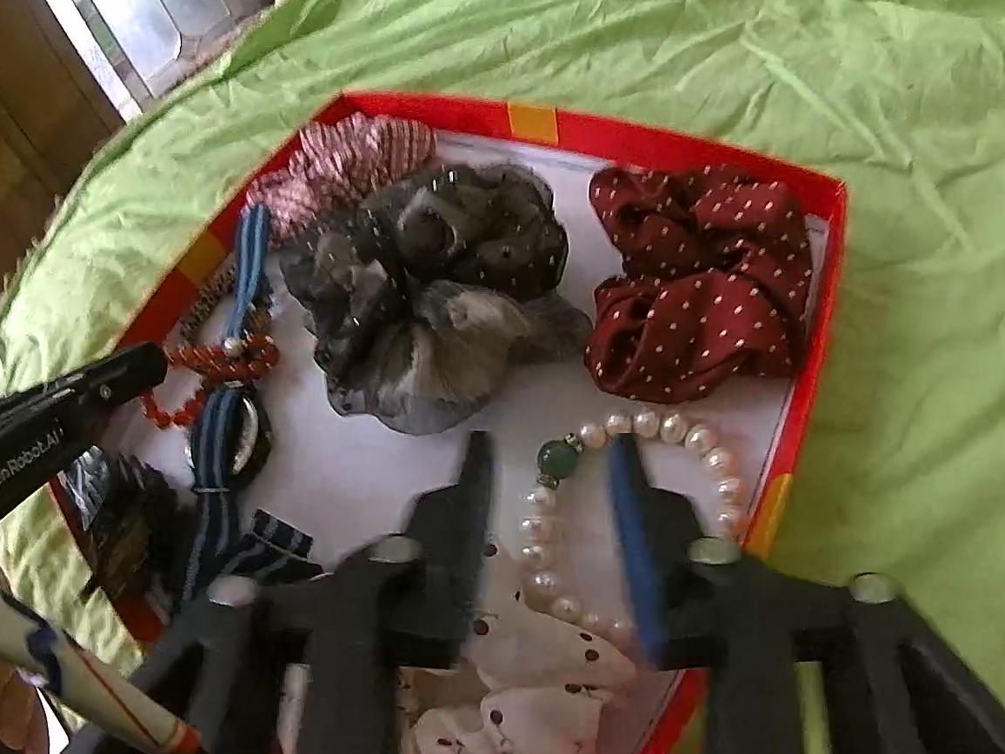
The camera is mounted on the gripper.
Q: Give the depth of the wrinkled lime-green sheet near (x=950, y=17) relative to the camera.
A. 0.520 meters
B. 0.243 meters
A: B
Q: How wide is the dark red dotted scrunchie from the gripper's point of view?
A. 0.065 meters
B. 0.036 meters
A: A
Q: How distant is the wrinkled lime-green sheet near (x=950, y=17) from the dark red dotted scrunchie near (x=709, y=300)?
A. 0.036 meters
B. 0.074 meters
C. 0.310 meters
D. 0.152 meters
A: C
